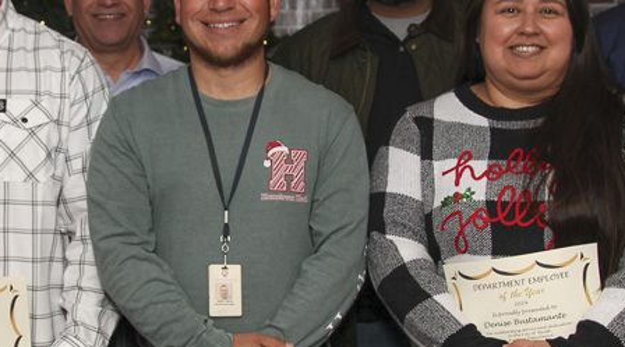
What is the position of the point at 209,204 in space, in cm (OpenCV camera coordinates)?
(-22, 7, 210)

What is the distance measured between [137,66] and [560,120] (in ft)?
5.00

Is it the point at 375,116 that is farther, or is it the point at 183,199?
the point at 375,116

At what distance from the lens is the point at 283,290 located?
6.92 feet

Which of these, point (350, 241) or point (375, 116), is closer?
point (350, 241)

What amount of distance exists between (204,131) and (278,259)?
32cm

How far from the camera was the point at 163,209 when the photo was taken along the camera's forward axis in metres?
2.11

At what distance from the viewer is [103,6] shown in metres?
3.09

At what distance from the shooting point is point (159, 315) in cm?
199

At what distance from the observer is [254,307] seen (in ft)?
6.86

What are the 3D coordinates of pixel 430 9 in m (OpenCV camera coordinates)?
(0.33, -0.47, 2.89)

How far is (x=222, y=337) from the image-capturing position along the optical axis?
201 cm

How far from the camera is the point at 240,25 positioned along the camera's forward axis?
2.17 meters

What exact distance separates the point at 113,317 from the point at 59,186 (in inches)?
12.7

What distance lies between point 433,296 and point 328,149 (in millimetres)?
389

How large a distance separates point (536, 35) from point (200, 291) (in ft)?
2.91

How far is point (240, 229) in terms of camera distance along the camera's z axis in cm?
210

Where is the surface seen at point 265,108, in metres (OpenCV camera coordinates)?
(-0.10, -0.14, 2.18)

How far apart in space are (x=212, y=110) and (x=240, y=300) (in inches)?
16.6

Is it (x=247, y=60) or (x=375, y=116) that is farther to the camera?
(x=375, y=116)

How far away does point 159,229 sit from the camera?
6.96ft
